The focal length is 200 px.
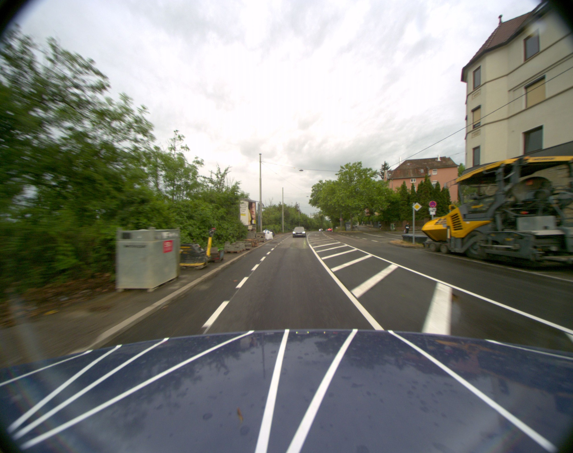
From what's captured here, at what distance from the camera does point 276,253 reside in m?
12.1

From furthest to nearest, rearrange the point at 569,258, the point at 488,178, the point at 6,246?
the point at 488,178 → the point at 569,258 → the point at 6,246

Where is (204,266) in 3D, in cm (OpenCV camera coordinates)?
(-284, 128, 690)

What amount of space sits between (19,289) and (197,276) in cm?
352

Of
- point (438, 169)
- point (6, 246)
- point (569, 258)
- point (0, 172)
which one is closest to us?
point (6, 246)

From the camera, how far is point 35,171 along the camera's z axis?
486cm

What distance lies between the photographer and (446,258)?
9.68 m

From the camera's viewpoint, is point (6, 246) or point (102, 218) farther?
point (102, 218)

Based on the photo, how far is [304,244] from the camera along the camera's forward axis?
17.2m

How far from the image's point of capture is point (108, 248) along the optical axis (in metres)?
5.31

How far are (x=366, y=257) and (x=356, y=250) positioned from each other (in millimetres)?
2724

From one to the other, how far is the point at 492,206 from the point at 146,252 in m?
11.7

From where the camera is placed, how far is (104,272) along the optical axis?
512 cm

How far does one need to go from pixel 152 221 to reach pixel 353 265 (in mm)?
7577

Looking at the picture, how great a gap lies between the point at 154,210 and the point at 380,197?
107 feet

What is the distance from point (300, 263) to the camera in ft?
28.2

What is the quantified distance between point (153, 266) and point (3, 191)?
3279 mm

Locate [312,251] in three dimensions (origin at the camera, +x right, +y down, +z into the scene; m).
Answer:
(1.54, 1.41, 12.68)

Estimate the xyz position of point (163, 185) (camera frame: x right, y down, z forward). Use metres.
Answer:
(-7.82, -2.69, 12.65)

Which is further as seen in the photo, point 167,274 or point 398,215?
point 398,215

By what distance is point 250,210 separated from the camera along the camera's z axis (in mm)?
22076

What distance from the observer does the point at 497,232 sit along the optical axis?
7684 mm

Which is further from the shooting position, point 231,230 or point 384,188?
point 384,188
